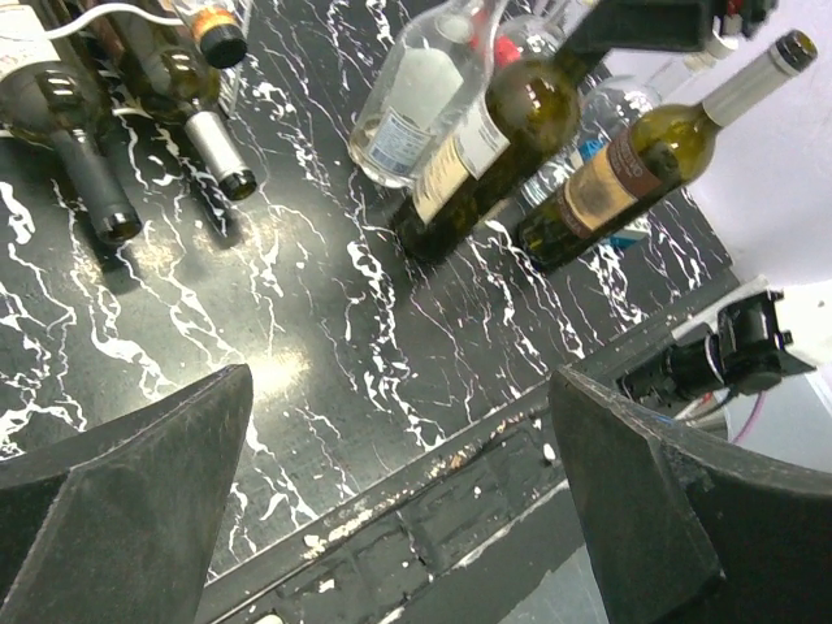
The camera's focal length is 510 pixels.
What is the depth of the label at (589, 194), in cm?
49.4
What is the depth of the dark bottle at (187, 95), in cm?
41.7
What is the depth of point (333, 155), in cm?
51.4
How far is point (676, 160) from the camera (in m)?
0.42
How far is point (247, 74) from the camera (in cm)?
50.6
